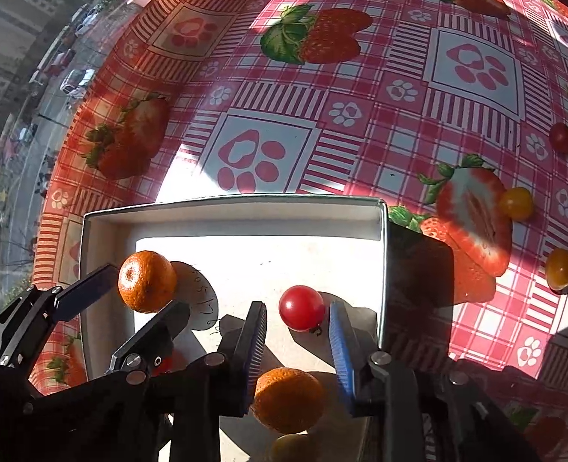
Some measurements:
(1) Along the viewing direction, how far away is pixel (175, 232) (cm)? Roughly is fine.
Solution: 17cm
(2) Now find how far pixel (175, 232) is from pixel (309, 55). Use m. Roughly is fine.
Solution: 0.16m
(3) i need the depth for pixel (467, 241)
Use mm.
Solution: 113mm
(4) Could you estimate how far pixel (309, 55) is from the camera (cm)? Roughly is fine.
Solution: 16cm
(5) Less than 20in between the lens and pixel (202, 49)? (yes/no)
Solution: Yes
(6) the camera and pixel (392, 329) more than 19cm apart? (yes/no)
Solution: No
